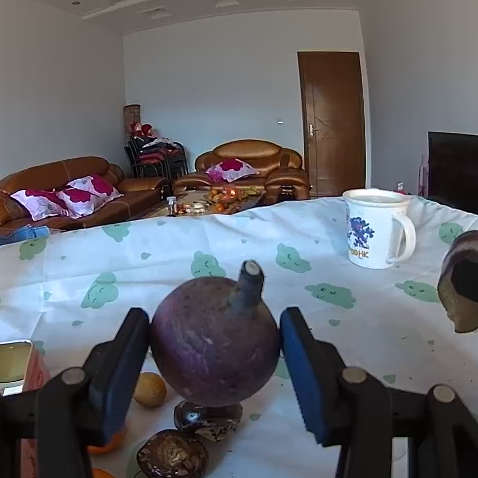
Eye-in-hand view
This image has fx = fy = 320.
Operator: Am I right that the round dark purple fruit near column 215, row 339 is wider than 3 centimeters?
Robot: Yes.
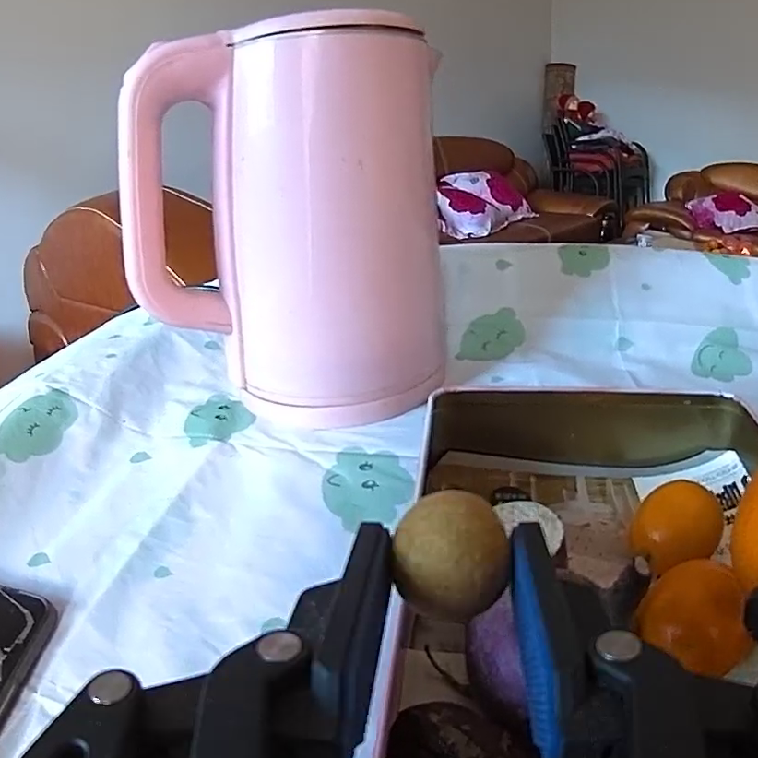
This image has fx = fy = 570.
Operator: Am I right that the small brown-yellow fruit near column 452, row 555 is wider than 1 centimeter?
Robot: Yes.
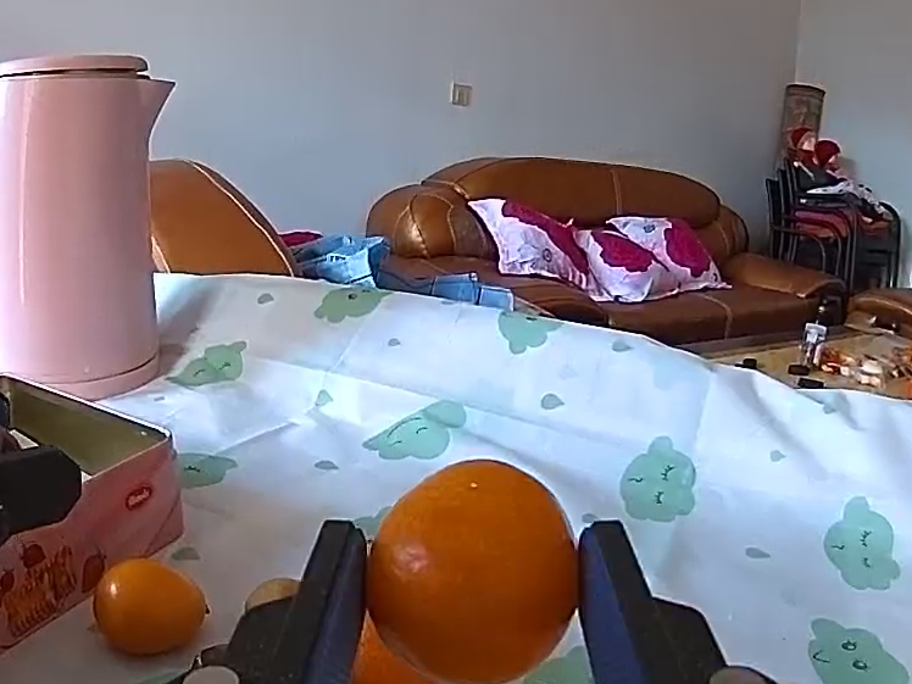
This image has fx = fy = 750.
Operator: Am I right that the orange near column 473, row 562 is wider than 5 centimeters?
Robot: No.
